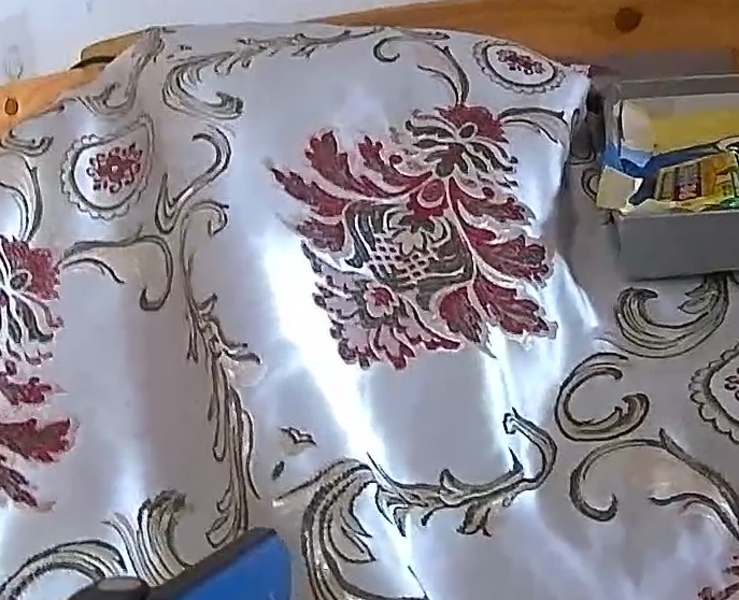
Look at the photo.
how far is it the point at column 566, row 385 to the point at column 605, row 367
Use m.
0.023 metres

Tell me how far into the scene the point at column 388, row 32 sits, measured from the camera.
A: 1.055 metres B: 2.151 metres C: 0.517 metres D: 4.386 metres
C

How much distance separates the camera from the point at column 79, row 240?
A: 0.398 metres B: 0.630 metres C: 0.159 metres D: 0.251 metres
A

